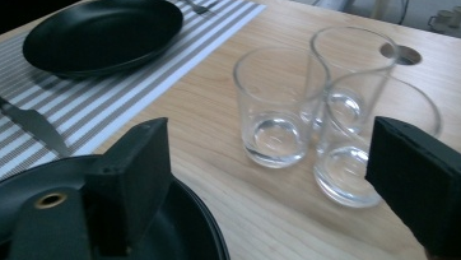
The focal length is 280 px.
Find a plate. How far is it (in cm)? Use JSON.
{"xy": [101, 37], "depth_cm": 40.8}
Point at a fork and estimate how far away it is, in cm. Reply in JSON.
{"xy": [199, 9], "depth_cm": 47.9}
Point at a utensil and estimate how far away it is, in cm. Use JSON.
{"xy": [28, 119], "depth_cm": 29.6}
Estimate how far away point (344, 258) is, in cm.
19.7
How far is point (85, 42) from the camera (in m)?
0.399
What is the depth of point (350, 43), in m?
0.261
